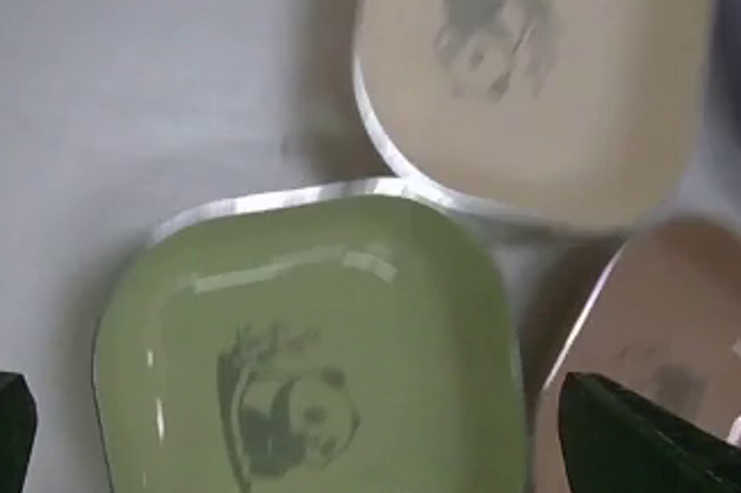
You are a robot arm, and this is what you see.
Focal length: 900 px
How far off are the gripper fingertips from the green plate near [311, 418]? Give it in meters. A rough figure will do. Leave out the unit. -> 0.17
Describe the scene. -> Three shallow, rounded-square dishes in green, beige and brownish pink lie on a pale grey surface. Each has a dark printed picture, and the one on the green dish is clearly a panda. Dark gripper fingers show at the lower left and right edges.
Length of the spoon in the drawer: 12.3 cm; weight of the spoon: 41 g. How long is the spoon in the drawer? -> The spoon in the drawer is 12.3 cm long.
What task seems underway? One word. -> Grasping
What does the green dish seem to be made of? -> It seems to be made of glossy plastic.
